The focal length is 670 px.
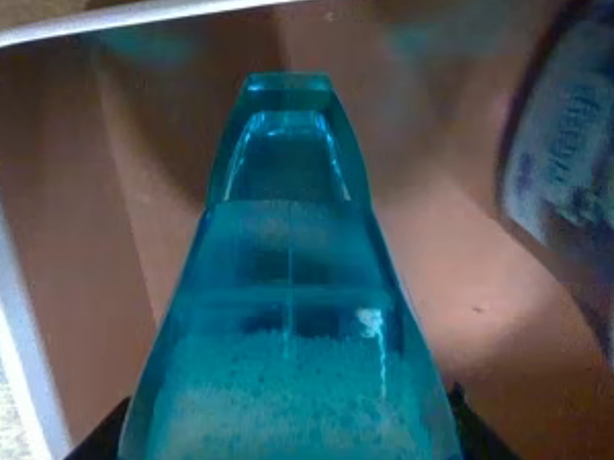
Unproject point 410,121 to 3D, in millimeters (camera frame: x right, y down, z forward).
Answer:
(33, -35, 211)

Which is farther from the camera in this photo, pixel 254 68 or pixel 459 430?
pixel 254 68

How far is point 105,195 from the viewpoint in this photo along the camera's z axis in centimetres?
20.9

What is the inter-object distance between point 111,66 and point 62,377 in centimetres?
9.9

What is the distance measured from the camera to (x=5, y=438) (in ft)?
0.838

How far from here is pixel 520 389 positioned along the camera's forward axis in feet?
0.813

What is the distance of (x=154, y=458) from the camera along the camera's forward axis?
6.7 cm

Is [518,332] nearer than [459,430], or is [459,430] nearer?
[459,430]

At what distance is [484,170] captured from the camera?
0.714ft

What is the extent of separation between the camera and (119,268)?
21.0cm

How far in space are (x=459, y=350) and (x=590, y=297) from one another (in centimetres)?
9.6

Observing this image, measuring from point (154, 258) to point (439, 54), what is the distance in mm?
116

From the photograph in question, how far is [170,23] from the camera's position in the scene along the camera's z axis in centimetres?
20.0

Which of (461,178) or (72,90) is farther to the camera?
(461,178)

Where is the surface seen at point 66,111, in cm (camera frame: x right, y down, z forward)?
(-6.9, -3.4, 18.9)

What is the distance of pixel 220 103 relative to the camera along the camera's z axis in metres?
0.209

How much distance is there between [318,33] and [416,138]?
0.150ft
